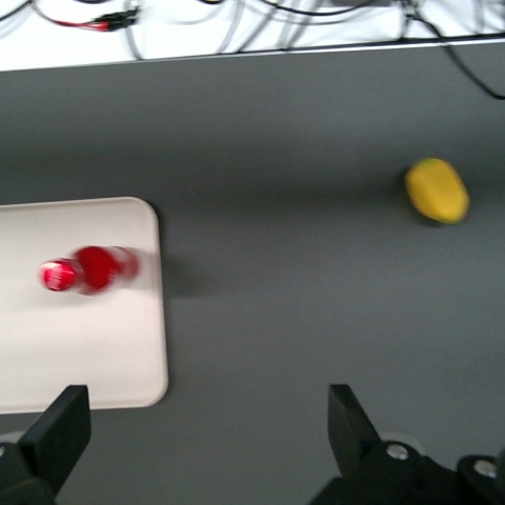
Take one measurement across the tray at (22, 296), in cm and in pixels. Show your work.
True size: about 26.9 cm
Opposite edges: (18, 206), (29, 412)
Apparent size = sqrt((29 - 18)^2 + (412 - 206)^2) = 206 px
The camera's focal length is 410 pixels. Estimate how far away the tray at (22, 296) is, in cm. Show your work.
Distance from the camera = focal length * true size / apparent size = 410 * 26.9 / 206 = 53.5 cm
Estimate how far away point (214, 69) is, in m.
0.522
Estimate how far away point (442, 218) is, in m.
0.485
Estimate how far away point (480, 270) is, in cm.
52.2
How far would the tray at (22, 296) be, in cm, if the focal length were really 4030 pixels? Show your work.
Distance from the camera = focal length * true size / apparent size = 4030 * 26.9 / 206 = 526.2 cm
